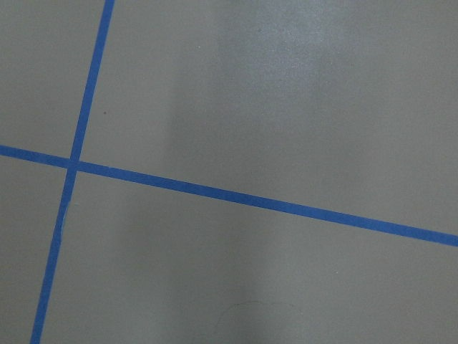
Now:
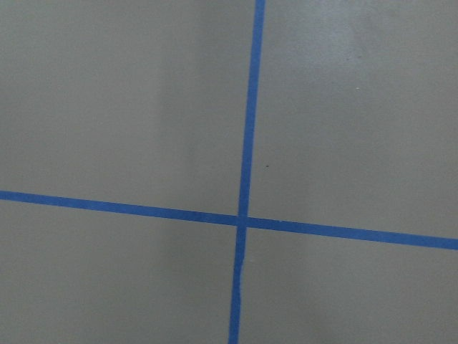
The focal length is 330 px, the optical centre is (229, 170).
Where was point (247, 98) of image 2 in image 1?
[95, 44]
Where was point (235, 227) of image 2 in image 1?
[65, 169]
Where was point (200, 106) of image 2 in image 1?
[48, 46]
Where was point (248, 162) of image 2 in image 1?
[87, 107]
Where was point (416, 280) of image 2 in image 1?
[228, 236]
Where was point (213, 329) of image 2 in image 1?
[30, 269]
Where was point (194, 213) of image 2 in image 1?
[27, 151]
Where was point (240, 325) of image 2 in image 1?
[57, 267]
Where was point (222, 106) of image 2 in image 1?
[69, 48]
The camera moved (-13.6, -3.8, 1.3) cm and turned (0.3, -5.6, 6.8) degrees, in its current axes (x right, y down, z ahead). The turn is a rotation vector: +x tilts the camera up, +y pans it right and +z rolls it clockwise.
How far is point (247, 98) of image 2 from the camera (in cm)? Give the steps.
In image 1: (95, 44)
Lens distortion: small
With the camera's turn undone = (95, 44) rotated by (-0.3, 5.6, -6.8) degrees = (118, 65)
Shift in x = 118 − 247 = -129 px
Pixels from centre = 118 − 229 = -111 px
Depth = (focal length × move right − pixels from centre × move ahead) / shift = (330 × (-13.6) − (-111) × 1.3) / (-129) = (-4488 − (-144.3)) / (-129) = -4343.7 / (-129) = 33.7 cm
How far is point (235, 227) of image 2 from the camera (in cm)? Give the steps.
In image 1: (65, 169)
Lens distortion: small
With the camera's turn undone = (65, 169) rotated by (-0.3, 5.6, -6.8) degrees = (104, 187)
Shift in x = 104 − 235 = -131 px
Pixels from centre = 104 − 229 = -125 px
Depth = (focal length × move right − pixels from centre × move ahead) / shift = (330 × (-13.6) − (-125) × 1.3) / (-131) = (-4488 − (-162.5)) / (-131) = -4325.5 / (-131) = 33.0 cm
